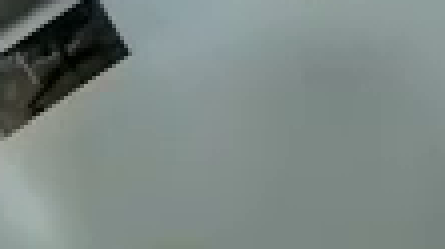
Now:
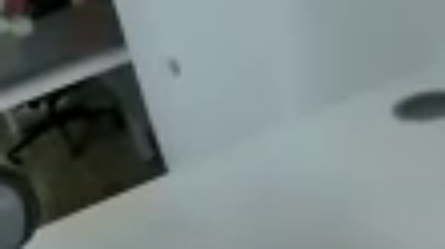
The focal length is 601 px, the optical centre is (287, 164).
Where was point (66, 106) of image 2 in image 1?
[77, 41]
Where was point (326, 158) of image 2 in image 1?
[201, 55]
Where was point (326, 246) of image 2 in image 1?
[164, 157]
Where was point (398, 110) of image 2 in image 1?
out of view
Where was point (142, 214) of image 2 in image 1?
[24, 153]
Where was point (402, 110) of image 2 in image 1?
out of view
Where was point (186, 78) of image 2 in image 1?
out of view
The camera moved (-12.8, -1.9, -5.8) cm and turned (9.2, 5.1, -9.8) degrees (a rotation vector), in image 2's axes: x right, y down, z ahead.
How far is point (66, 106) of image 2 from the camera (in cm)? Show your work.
In image 1: (77, 41)
Lens distortion: too large to triangulate
Estimated depth: about 364.2 cm
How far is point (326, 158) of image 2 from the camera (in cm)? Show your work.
In image 1: (201, 55)
Lens distortion: small
Without the rotation = (201, 55) rotated by (-9.2, -5.1, 9.8) degrees = (159, 134)
Shift in x = 159 - 326 = -167 px
Pixels from centre = 159 - 287 = -128 px
Depth = (focal length * move right - pixels from centre * move ahead) / shift = (601 * (-12.8) - (-128) * (-5.8)) / (-167) = (-7692.8 - 742.4) / (-167) = -8435.2 / (-167) = 50.5 cm
